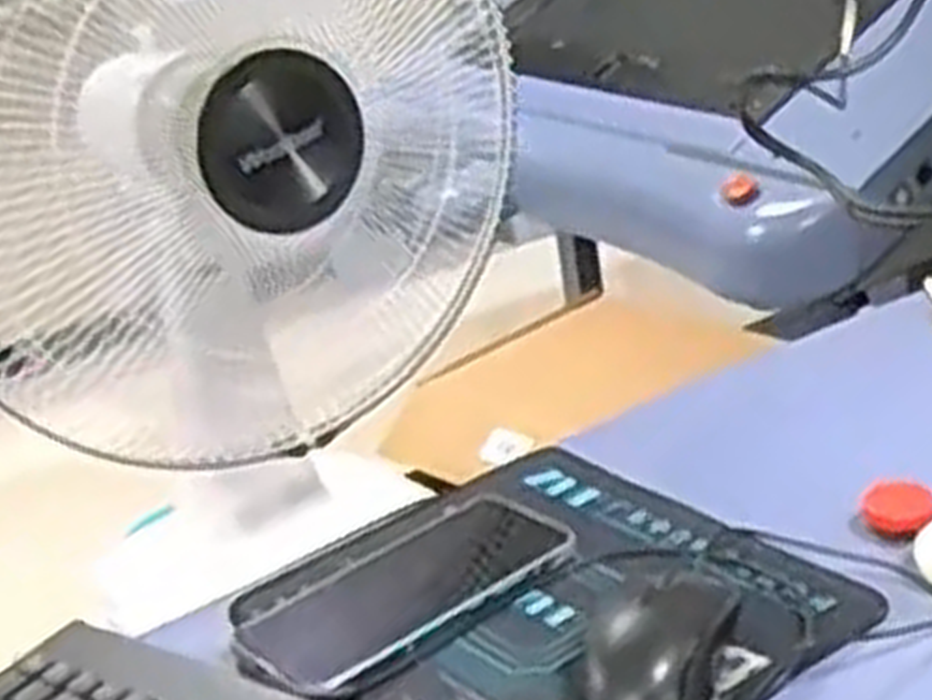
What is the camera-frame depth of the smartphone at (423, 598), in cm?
71.3
